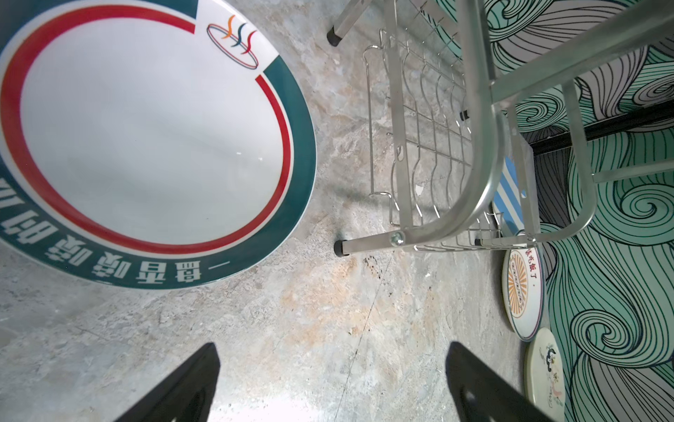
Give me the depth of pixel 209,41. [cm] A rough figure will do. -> roughly 18 cm
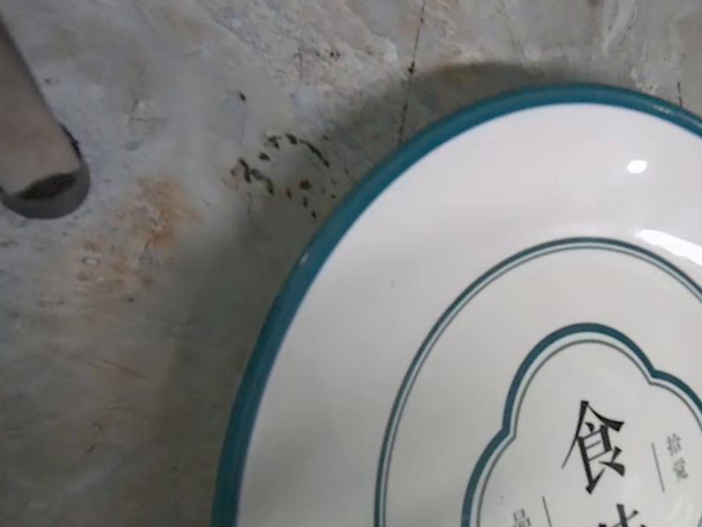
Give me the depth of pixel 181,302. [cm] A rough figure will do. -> roughly 14 cm
